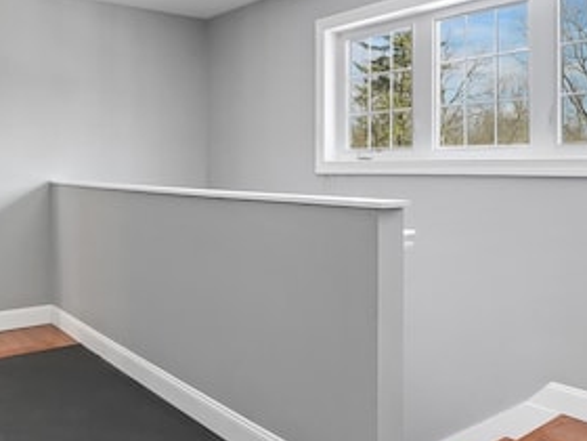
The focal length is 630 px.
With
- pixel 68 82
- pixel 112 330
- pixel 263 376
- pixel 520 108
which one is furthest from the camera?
pixel 68 82

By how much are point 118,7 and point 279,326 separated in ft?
11.5

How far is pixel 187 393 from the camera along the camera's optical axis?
295 cm

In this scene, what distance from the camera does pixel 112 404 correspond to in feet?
10.2

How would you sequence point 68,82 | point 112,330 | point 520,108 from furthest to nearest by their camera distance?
point 68,82
point 112,330
point 520,108

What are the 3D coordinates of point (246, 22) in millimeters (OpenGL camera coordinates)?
(-362, 1557, -4856)

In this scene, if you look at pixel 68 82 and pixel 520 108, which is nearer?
pixel 520 108

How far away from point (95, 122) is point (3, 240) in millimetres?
1058

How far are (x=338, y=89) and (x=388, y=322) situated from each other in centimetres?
248

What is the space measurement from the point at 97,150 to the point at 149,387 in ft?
7.34

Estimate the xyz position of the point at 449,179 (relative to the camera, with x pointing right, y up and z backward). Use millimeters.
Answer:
(826, 221, -3271)

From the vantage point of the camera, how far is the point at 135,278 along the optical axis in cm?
344

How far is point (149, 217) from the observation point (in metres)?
3.24

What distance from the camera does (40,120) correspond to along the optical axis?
459 cm

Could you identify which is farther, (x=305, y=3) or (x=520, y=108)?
(x=305, y=3)

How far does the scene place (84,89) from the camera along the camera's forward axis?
188 inches

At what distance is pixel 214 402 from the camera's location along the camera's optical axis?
277cm

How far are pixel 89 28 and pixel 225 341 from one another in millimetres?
3100

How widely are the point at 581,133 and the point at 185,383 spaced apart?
214 centimetres

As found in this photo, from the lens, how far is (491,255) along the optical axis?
3.06 m

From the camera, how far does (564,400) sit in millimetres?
2800

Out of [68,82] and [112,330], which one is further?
[68,82]

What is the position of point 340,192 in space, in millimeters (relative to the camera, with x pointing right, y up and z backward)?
(311, 191, -4053)
